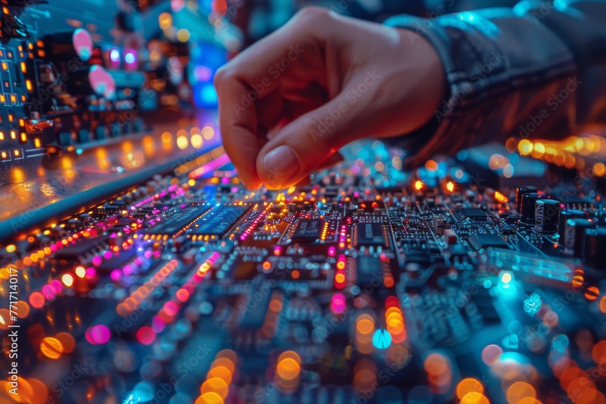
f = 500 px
Question: I want to know how far the integrated circuit at (179,220) is from the camera. A rough figure will do.
Answer: 0.26 m

Question: The integrated circuit at (179,220) is how far from the black capacitor at (576,235)? A rough figure will do.
Answer: 0.19 m

